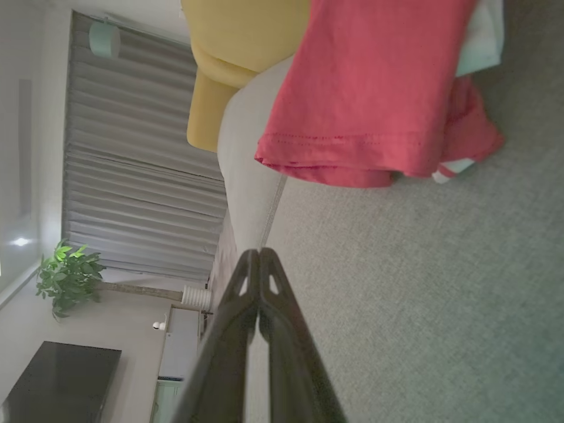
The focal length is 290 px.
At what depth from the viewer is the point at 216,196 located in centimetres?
387.7

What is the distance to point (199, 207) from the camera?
12.737 ft

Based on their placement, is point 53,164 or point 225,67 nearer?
point 225,67

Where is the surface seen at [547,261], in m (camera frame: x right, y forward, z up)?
(0.096, 0.108, -0.018)

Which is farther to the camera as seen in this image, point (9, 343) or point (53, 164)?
point (53, 164)

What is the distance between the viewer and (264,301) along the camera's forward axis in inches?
3.00

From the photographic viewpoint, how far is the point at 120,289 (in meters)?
3.26

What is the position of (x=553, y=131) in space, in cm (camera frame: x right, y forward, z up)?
(10.3, 11.7, 3.0)

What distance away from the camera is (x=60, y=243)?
140.54 inches

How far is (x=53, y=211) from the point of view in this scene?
343.4cm

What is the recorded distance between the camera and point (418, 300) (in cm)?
15.1

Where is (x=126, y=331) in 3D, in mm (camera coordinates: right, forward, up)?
(-1725, 2966, -1326)

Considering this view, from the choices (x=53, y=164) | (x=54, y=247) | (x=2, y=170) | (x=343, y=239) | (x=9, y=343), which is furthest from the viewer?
(x=54, y=247)

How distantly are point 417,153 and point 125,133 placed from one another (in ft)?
12.76

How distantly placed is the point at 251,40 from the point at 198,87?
196.3cm

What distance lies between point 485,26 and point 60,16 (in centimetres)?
409.9

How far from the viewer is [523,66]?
13.4 cm

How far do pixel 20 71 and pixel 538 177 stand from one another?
3.98 meters

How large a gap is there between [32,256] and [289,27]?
14.968 ft

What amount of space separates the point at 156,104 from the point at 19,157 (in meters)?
1.61

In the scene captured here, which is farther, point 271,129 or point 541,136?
point 271,129

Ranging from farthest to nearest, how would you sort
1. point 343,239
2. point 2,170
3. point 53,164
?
point 53,164 → point 2,170 → point 343,239

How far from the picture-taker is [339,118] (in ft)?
0.58
